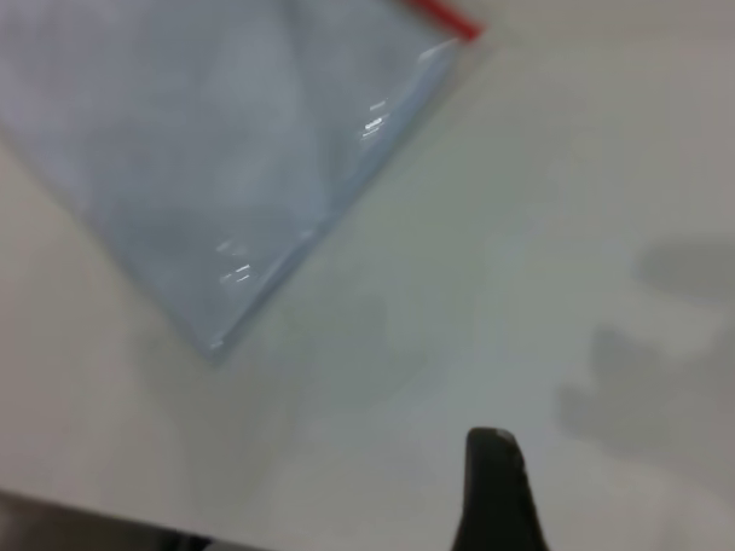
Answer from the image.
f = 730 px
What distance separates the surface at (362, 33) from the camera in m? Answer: 0.392
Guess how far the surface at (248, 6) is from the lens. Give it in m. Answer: 0.411
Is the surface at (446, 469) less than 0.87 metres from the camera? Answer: yes
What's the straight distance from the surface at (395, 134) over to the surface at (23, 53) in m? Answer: 0.244
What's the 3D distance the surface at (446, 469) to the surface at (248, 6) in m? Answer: 0.273
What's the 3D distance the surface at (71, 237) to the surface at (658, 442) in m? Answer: 0.343
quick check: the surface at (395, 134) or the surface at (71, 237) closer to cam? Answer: surface at (395, 134)
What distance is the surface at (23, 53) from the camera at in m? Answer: 0.454
